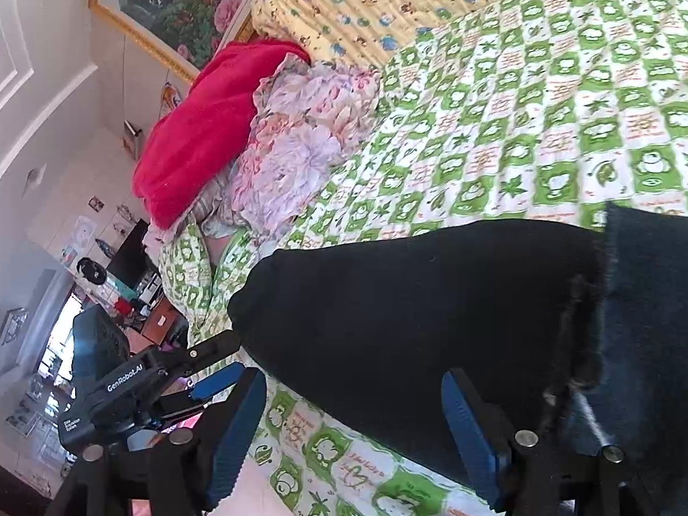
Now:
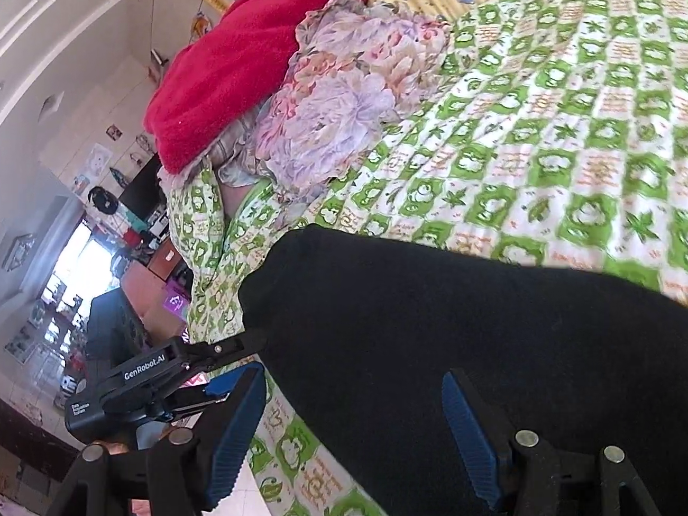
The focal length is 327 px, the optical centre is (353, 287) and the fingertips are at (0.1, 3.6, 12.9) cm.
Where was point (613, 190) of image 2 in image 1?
[491, 170]
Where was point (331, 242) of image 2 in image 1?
[293, 258]
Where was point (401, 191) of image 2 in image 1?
[345, 215]
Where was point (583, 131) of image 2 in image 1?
[474, 135]
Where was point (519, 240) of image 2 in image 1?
[424, 224]
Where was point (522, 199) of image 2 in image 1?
[427, 197]
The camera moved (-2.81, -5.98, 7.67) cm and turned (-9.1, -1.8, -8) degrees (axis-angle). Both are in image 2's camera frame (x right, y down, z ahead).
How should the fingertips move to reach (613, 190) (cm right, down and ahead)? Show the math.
Same point in image 1: (491, 170)
Lens distortion: too large to triangulate
Depth by eye ≈ 16.1 cm
Right of the camera ≈ 17.6 cm
Down from the camera ≈ -6.6 cm
Offset = (right, down, depth) − fingertips = (17.6, -6.6, 16.1) − (0.1, 3.6, 12.9) = (17.5, -10.2, 3.2) cm
If I closed now, would that point be between the fingertips? no
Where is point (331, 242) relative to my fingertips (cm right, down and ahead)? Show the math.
Same point in image 1: (293, 258)
Lens distortion: small
Corrected for the turn = (293, 258) rotated by (9.1, 1.8, 8) degrees = (310, 197)
Shift in y = 197 − 242 = -45 px
Pixels from centre = 197 − 287 = -90 px
Depth = (focal length × move down − pixels from centre × move ahead) ÷ shift = (327 × (-5.98) − (-90) × 7.67) ÷ (-45) = (-1955.46 − (-690.3)) ÷ (-45) = -1265.16 ÷ (-45) = 28.1 cm
Right of the camera = (x − centre x) × depth ÷ focal length = (331 − 353) × 28.1 ÷ 327 = -1.9 cm
Down from the camera = (y − centre y) × depth ÷ focal length = (242 − 287) × 28.1 ÷ 327 = -3.9 cm
Offset = (right, down, depth) − fingertips = (-1.9, -3.9, 28.1) − (0.1, 3.6, 12.9) = (-2.0, -7.5, 15.2) cm
If I closed now, would that point be between the fingertips? no
